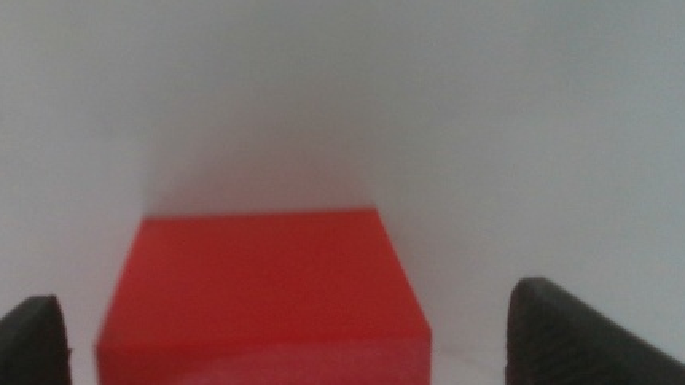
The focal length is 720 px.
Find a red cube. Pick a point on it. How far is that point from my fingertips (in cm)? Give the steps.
Where the fingertips would meet: pixel (304, 334), depth ≈ 11.9 cm
Red cube: pixel (262, 320), depth ≈ 11.4 cm
Ahead = object depth - fingertip depth = 11.4 - 11.9 = -0.5 cm
Right of the fingertips ≈ -0.7 cm
Down from the fingertips ≈ -0.3 cm
Straight-line distance = sqrt(ahead^2 + right^2 + down^2) = sqrt((-0.5)^2 + (-0.7)^2 + (-0.3)^2) = 0.9 cm
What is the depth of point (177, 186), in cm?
15.3
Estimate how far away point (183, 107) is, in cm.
14.9
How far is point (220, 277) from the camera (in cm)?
12.8
